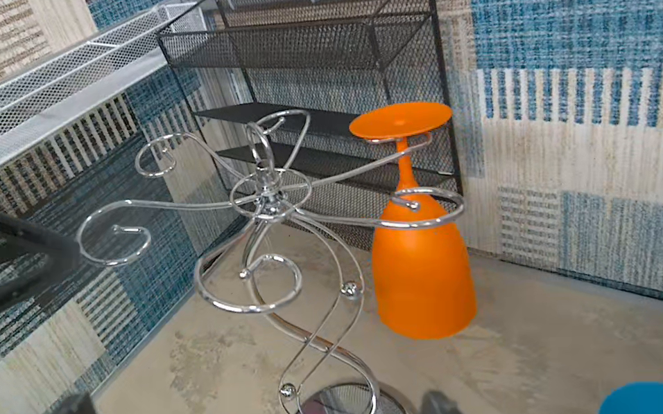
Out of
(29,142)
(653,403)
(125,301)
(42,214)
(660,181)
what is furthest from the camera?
(125,301)

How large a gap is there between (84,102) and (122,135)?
139 millimetres

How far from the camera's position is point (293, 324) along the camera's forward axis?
25.98 inches

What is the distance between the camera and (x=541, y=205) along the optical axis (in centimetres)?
62.9

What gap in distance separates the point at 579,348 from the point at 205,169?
0.58m

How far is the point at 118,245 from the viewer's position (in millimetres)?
694

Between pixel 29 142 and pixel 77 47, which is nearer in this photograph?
pixel 29 142

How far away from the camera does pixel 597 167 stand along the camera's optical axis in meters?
0.57

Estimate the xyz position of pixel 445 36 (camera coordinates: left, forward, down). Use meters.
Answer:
(-0.128, 0.560, -0.189)

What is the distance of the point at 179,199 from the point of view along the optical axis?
0.78 meters

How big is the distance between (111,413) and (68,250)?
0.49 metres

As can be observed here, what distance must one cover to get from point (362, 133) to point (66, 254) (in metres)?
0.23

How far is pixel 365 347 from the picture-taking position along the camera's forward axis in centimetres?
61.4

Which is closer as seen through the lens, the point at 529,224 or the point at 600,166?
the point at 600,166

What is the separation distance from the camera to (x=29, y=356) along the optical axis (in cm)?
60.7

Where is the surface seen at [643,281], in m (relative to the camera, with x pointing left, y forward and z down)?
(-0.349, 0.617, 0.075)

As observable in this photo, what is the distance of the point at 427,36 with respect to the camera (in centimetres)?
53.5
